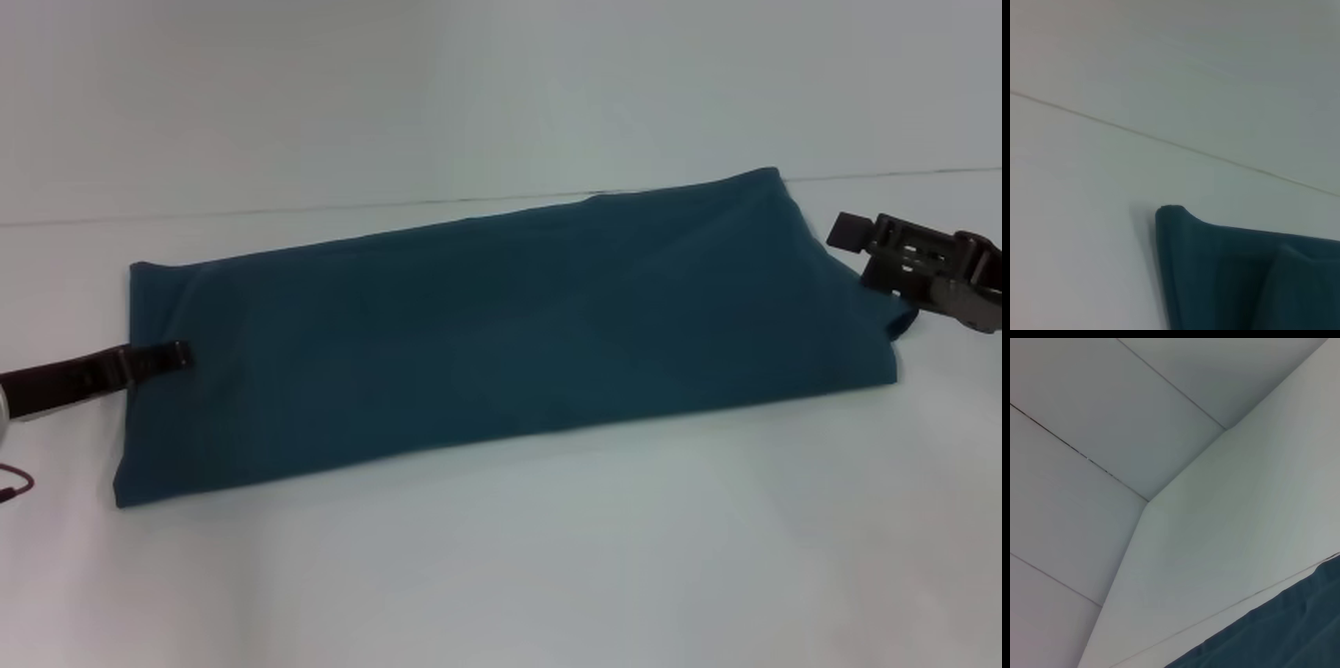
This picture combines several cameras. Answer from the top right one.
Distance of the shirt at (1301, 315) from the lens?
24.3 centimetres.
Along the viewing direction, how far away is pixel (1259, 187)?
33.7 centimetres.
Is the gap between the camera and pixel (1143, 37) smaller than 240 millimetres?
No.
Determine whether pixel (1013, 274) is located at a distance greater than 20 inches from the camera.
No.
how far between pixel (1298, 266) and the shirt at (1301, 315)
2.8 centimetres.
